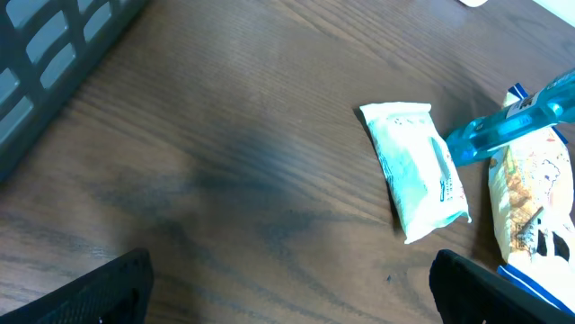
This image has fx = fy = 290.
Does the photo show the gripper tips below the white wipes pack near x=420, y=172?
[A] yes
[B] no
A
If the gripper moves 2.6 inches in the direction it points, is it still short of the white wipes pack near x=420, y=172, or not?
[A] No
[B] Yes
B
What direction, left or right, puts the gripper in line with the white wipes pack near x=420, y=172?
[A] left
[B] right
B
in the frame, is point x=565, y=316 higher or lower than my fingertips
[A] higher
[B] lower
B
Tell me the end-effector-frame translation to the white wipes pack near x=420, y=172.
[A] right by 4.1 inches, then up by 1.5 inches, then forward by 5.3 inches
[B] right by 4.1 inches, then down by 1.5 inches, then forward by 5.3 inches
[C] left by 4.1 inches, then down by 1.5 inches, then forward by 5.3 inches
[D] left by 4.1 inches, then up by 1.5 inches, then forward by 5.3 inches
B
